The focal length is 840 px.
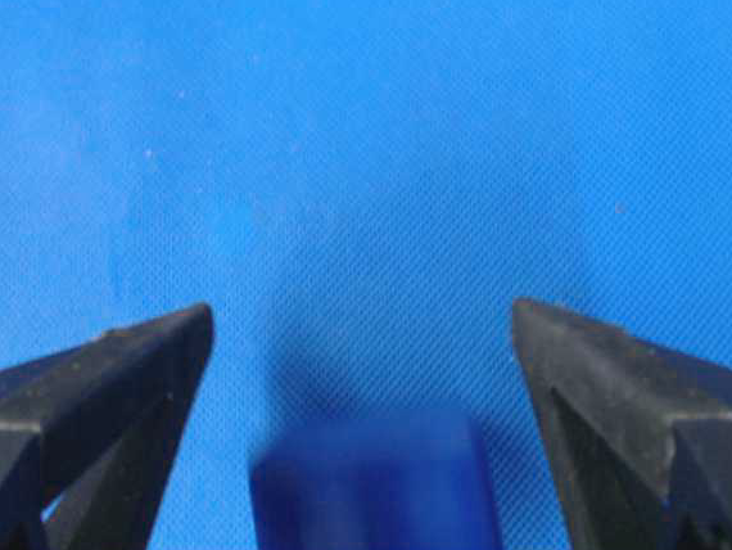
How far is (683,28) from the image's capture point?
201 millimetres

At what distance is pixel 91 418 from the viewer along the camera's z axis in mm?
105

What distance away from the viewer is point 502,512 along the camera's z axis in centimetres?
18.2

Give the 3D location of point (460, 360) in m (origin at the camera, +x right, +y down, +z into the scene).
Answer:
(0.021, 0.019, 0.189)

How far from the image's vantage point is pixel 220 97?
203 millimetres

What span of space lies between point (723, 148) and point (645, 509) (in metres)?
0.108

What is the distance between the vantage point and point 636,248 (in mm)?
192

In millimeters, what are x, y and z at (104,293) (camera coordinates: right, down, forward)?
(-61, 4, 194)

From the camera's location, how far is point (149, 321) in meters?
0.139

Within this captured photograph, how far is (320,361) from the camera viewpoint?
190 mm

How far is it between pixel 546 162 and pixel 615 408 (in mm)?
102

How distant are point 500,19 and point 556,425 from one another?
11.2 cm

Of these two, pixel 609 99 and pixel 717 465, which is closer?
pixel 717 465

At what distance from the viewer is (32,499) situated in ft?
0.293

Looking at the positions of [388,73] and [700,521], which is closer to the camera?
[700,521]

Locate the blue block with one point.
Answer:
[373,487]

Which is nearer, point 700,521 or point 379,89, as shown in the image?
point 700,521

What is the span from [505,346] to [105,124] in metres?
0.109
